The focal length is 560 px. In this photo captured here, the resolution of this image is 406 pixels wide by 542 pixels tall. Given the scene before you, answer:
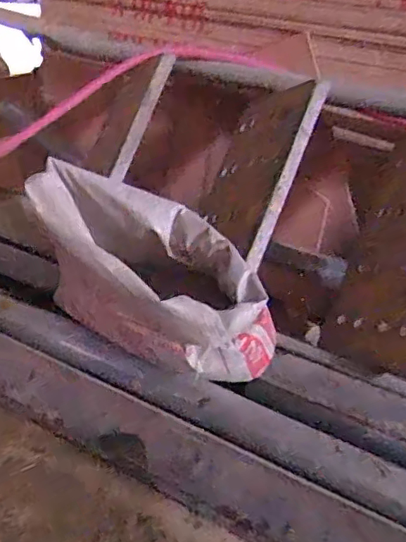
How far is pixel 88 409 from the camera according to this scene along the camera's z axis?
789 millimetres

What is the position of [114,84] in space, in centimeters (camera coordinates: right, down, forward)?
(-19.4, -40.2, 118.9)

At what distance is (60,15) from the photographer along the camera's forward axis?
1.391 meters

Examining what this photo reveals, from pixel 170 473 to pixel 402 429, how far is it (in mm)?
323

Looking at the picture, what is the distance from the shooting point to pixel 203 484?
71.9 centimetres

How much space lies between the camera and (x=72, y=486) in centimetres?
70.6

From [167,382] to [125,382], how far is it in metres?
0.068

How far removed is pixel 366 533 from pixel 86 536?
1.083ft

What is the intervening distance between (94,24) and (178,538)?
1184 mm

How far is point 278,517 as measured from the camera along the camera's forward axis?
0.690 metres

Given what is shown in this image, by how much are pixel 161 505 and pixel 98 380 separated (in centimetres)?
20.2

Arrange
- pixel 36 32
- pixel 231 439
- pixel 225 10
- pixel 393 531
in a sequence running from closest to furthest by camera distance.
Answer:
1. pixel 393 531
2. pixel 231 439
3. pixel 225 10
4. pixel 36 32

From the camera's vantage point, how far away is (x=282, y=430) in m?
0.752

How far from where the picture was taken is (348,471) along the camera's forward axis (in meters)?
0.709

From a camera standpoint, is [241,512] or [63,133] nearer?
[241,512]

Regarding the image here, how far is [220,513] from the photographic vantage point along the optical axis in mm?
699

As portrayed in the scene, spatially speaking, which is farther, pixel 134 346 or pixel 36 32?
pixel 36 32

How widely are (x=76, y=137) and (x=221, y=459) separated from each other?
0.818 metres

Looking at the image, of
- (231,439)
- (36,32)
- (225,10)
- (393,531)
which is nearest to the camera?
(393,531)

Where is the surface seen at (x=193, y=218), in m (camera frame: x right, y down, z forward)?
(-0.017, -0.079, 0.844)

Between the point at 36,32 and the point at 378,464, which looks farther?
the point at 36,32

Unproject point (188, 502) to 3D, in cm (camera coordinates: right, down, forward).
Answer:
(-2.0, 29.3, 70.6)

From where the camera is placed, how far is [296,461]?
72.6cm
